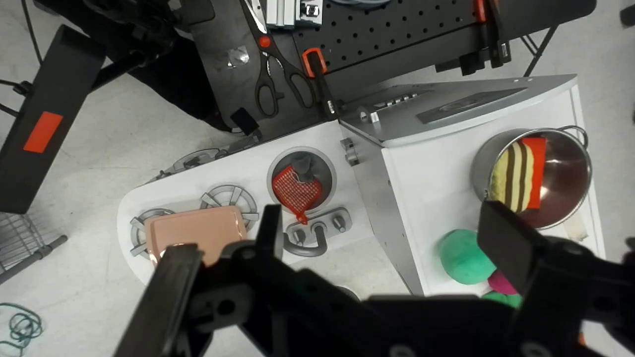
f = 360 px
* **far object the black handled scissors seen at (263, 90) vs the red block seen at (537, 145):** The black handled scissors.
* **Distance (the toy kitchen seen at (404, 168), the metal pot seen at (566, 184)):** 20.4 centimeters.
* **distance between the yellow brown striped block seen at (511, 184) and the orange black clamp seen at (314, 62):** 31.6 centimeters.
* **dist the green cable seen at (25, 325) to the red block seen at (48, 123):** 152.7 centimeters.
